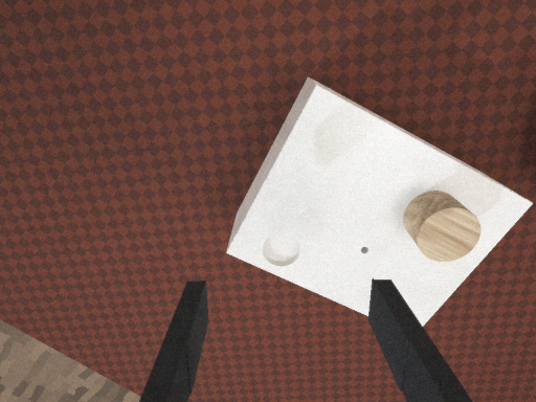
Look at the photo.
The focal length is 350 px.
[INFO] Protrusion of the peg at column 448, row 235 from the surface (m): 0.023 m
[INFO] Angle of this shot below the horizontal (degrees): 67 deg
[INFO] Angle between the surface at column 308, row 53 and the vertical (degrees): 90 deg
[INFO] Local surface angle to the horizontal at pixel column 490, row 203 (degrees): 0 deg
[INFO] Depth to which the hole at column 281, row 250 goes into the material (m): 0.006 m
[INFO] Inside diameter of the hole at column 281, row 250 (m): 0.023 m
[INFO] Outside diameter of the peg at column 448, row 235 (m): 0.032 m
